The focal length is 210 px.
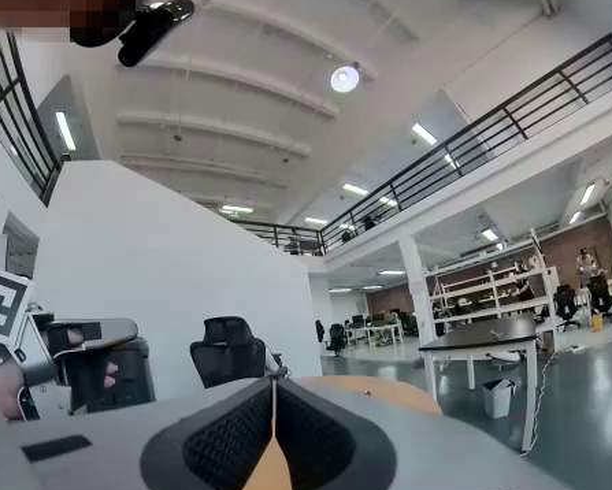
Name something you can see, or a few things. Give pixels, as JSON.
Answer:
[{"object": "table", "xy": [375, 390]}]

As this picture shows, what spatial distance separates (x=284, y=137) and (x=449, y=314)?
573.6 centimetres

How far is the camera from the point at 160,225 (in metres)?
2.354

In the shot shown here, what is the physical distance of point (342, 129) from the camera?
526.1cm

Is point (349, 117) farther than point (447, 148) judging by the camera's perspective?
Yes

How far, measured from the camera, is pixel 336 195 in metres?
7.056

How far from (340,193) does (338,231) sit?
1.963 m

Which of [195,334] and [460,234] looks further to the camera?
[460,234]

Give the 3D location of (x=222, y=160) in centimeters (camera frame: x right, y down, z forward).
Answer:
(-233.6, -250.3, 559.3)

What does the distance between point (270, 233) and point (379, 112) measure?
393.8 centimetres

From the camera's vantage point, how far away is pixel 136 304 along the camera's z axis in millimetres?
1810

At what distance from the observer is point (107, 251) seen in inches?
71.95

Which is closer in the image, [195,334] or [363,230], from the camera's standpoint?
[195,334]

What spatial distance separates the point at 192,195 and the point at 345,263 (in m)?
5.220

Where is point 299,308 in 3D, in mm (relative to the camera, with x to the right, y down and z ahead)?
(-92, 963, 3038)

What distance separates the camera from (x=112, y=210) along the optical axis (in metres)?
2.037

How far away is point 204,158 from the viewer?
5319mm

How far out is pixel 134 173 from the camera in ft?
7.853
